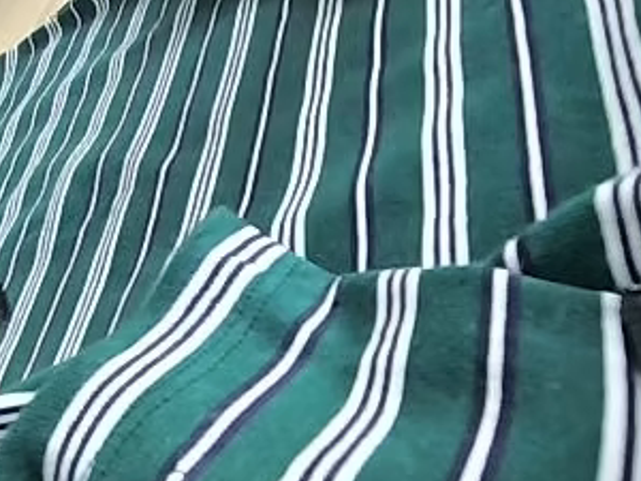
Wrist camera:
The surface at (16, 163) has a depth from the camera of two hundred eighty-nine millimetres.
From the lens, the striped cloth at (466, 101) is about one hundred fifty millimetres away.
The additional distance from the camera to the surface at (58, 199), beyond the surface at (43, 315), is thirty-eight millimetres.
